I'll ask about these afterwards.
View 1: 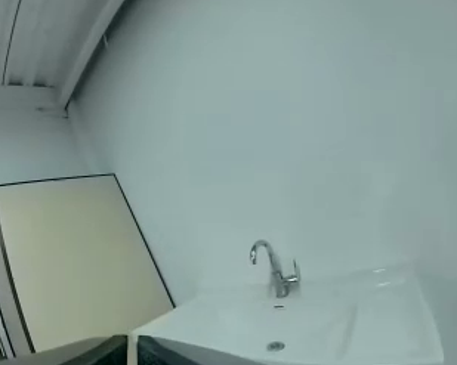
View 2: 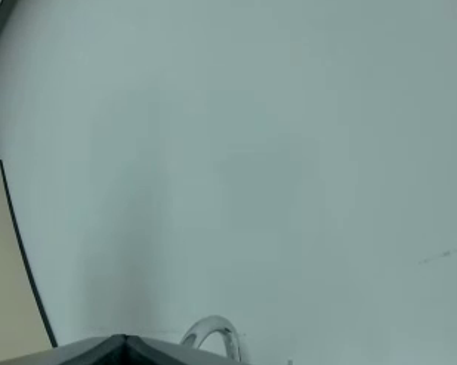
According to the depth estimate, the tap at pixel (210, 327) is 265 millimeters from the camera.
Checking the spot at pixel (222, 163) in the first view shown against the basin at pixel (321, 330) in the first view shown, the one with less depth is the basin at pixel (321, 330) in the first view shown.
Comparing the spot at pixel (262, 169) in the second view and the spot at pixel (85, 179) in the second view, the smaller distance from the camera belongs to the spot at pixel (262, 169) in the second view.
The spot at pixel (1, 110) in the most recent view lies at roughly 796 millimeters from the camera.
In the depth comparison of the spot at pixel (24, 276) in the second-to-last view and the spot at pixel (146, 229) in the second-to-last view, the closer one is the spot at pixel (24, 276) in the second-to-last view.
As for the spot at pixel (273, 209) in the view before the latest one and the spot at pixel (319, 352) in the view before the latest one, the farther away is the spot at pixel (273, 209) in the view before the latest one.
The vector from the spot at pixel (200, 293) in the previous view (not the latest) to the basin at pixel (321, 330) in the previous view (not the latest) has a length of 818 millimeters.
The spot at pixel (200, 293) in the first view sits 1245 millimeters from the camera.
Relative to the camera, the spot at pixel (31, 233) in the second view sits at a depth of 634 millimeters.
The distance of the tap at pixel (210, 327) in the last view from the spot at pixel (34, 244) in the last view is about 809 millimeters.
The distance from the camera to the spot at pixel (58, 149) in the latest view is 582 millimeters.
